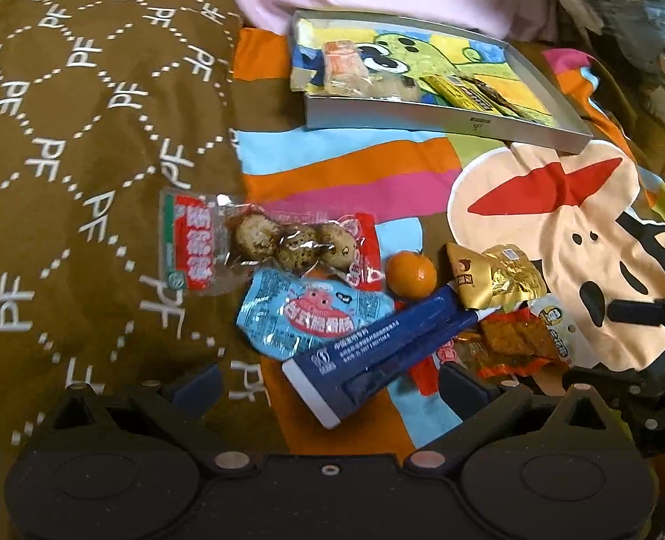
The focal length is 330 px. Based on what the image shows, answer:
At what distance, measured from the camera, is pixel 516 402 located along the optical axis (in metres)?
0.077

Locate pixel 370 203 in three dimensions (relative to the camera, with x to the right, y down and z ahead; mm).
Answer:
(29, -50, 246)

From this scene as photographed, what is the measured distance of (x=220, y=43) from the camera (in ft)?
0.801

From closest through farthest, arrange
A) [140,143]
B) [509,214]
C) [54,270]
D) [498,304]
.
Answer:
[54,270], [140,143], [498,304], [509,214]

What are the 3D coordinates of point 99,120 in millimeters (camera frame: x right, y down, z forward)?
(-160, -105, 171)

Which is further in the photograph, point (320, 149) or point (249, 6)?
point (249, 6)

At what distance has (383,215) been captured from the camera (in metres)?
0.244

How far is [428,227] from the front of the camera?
0.252 meters

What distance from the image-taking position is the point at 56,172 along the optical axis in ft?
0.502

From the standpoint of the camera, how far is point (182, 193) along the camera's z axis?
186mm

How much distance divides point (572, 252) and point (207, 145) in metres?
0.335

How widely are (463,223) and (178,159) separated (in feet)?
0.744

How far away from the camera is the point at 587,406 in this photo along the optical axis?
7.0 cm

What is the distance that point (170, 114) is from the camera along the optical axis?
19.6 cm

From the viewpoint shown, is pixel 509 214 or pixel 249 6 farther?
pixel 249 6

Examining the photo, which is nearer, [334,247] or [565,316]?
[334,247]

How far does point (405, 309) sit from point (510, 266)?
4.50 inches

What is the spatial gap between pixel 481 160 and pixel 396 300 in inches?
6.70

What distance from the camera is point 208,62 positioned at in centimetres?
22.1

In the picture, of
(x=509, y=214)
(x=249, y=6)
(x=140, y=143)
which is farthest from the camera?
(x=249, y=6)

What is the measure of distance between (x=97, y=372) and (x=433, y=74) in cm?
44.0

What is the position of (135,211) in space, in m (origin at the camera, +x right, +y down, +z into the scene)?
(-0.108, -0.033, 0.159)

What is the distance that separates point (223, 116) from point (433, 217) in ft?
0.609
